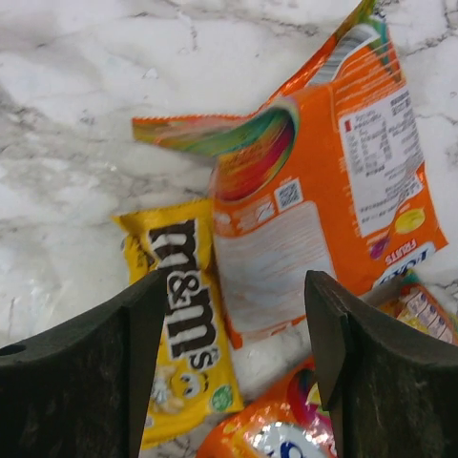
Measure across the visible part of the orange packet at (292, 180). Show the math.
Physical size ≈ 10.3 cm
Edge pixels: (214, 218), (415, 122)
Size in the image = √((415 - 214)² + (218 - 122)²) = 223 px
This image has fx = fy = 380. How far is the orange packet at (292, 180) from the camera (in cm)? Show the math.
Depth = focal length × physical size / size in the image = 380 × 10.3 / 223 = 17.6 cm
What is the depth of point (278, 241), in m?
0.169
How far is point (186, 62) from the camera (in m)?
0.199
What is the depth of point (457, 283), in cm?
23.3
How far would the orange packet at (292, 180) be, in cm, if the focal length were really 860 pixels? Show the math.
Depth = focal length × physical size / size in the image = 860 × 10.3 / 223 = 39.7 cm
